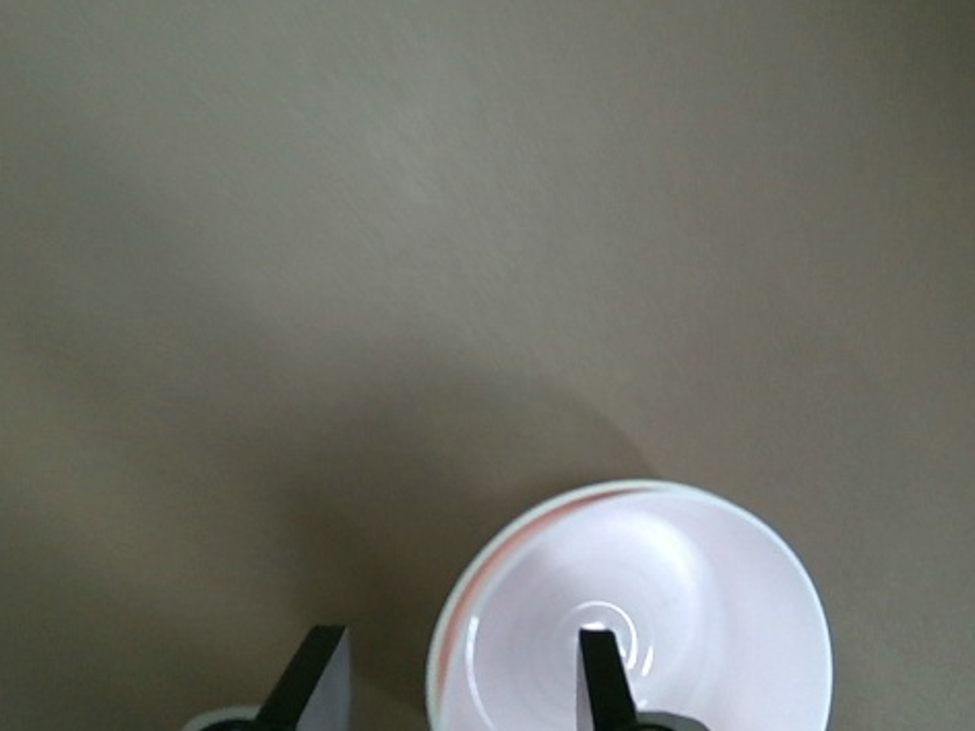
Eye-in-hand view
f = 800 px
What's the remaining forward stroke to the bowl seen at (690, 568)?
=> 8 cm
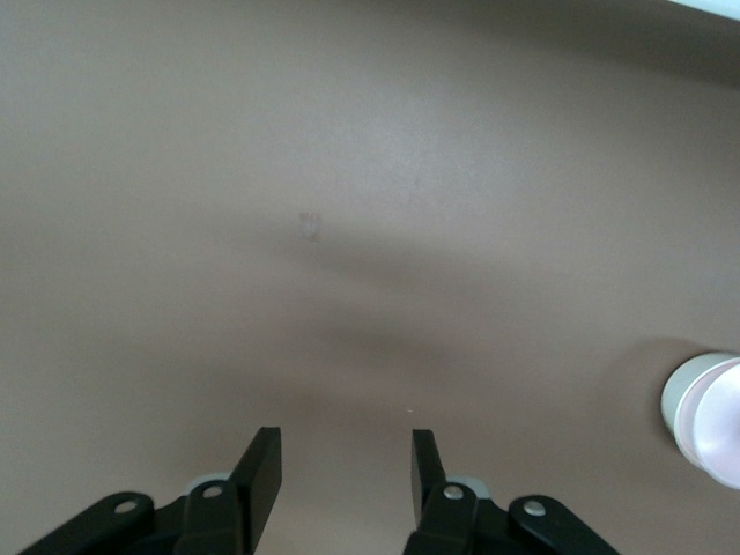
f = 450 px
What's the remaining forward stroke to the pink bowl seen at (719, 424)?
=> 25 cm
